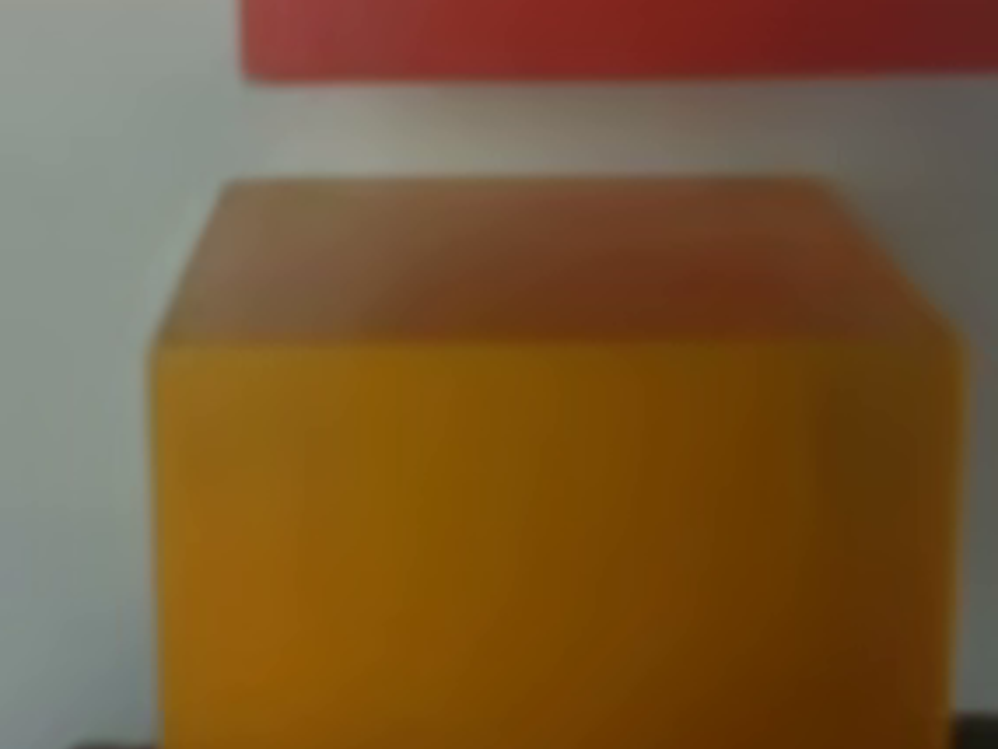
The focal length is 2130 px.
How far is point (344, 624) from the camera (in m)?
0.103
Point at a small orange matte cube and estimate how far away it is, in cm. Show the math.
Position in the image: (551, 638)
Edge pixels: (164, 630), (952, 624)
Size in pixels = sqrt((952 - 164)**2 + (630 - 624)**2) = 788 px
Real size ~ 3.9 cm
Depth = focal length * real size / size in pixels = 2130 * 3.9 / 788 = 10.5 cm
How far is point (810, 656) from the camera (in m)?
0.106
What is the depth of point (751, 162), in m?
0.136
